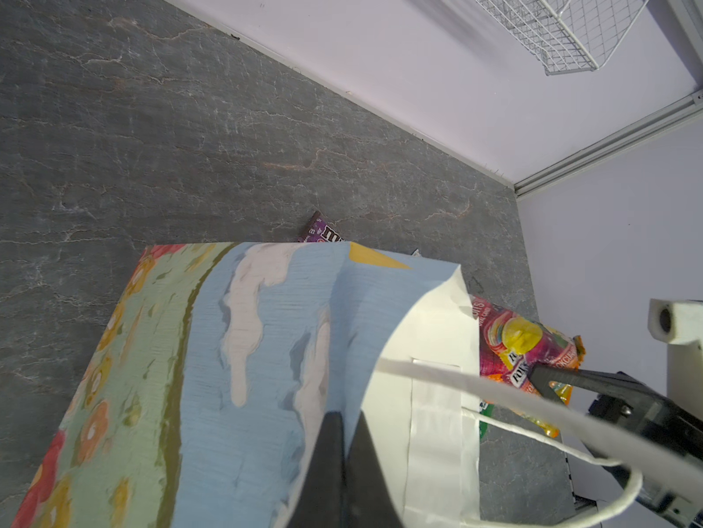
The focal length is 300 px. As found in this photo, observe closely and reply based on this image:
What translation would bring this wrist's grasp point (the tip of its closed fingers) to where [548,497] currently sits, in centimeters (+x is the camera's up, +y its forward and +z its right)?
(-36.4, 49.2, 37.7)

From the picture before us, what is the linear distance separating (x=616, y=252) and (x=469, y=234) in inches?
12.85

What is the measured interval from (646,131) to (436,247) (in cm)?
53.3

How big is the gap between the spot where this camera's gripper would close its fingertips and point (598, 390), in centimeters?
23.9

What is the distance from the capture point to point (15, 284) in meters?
0.246

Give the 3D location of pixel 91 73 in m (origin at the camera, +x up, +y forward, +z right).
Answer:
(0.204, 0.320, -0.298)

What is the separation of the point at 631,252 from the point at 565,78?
14.53 inches

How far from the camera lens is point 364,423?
76mm

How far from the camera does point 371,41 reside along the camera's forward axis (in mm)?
498

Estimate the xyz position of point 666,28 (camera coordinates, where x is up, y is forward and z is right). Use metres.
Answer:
(0.358, 0.505, 0.510)

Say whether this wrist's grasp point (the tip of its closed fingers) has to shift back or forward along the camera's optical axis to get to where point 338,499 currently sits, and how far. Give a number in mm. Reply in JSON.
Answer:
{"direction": "back", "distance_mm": 34}

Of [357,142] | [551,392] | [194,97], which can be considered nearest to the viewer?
[551,392]

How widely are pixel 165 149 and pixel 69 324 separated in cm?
20.5

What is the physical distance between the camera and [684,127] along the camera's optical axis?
637 millimetres

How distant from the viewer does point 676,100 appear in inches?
25.04

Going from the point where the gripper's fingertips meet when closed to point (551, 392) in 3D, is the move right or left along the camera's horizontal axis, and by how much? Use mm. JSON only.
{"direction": "right", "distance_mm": 167}

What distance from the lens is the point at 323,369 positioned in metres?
0.089

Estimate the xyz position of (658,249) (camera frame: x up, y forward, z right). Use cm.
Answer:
(2.9, 63.2, 61.7)

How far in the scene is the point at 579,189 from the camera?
76.1 centimetres

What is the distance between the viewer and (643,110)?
65.8 cm

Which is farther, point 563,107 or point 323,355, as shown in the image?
point 563,107

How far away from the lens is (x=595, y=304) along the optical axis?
27.28 inches

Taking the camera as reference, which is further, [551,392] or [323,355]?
[551,392]

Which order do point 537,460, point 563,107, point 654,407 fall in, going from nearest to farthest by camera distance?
1. point 654,407
2. point 537,460
3. point 563,107

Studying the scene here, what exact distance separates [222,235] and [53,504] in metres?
0.261

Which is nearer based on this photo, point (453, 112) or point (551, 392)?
point (551, 392)

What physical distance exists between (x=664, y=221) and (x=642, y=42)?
1.059ft
